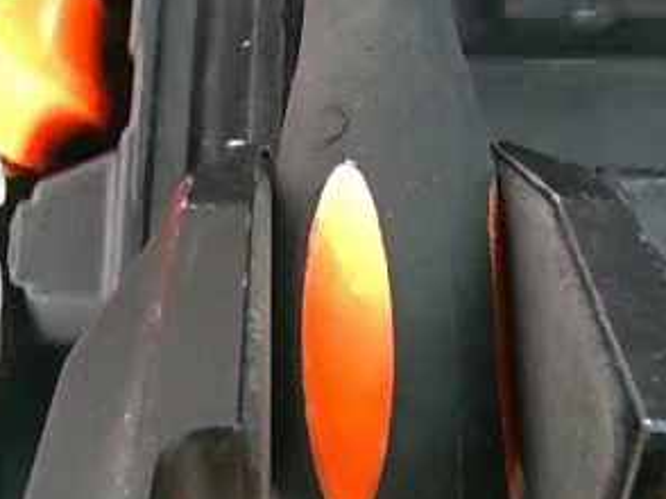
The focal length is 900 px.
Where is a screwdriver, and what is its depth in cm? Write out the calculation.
Position in the image: (377, 243)
Edges: (286, 116), (481, 116)
Span in the image = 481 − 286 = 195 px
Physical span ≈ 1.8 cm
Distance from the camera = focal length × physical span / span in the image = 900 × 1.8 / 195 = 8.3 cm
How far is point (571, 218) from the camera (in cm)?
7.3
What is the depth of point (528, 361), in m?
0.075
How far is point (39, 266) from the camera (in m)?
0.114
